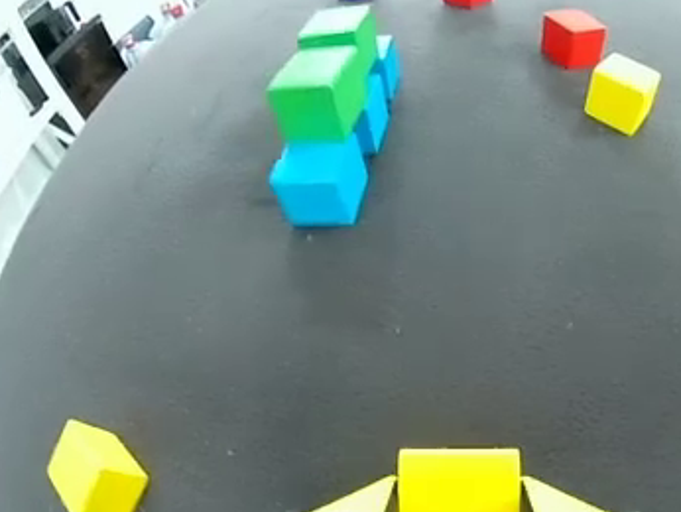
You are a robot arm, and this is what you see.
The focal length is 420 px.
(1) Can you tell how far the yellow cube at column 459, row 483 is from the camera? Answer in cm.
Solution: 8.4cm
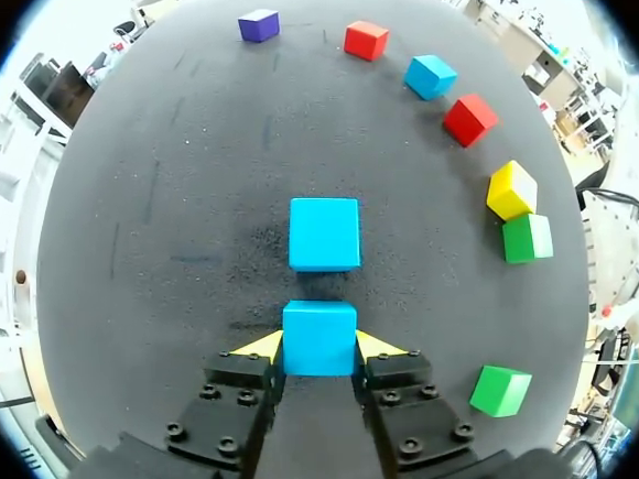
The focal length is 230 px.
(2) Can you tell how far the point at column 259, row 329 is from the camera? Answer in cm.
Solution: 11.6cm
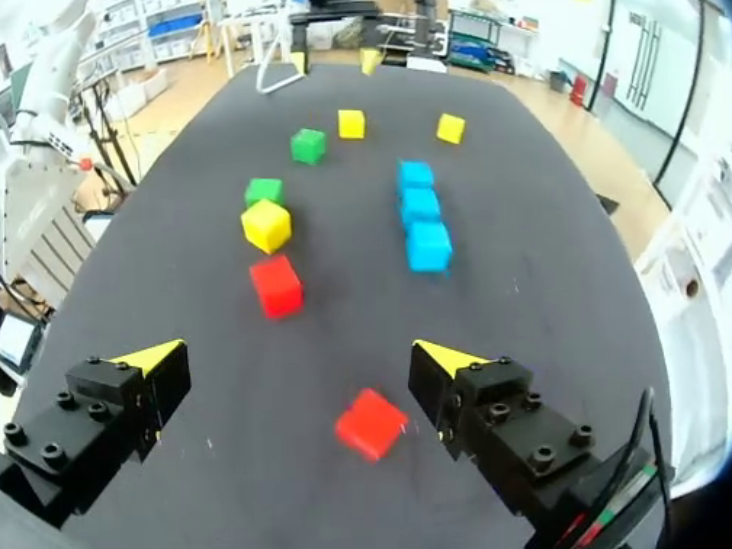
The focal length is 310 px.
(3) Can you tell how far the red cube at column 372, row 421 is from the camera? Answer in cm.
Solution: 16.6cm
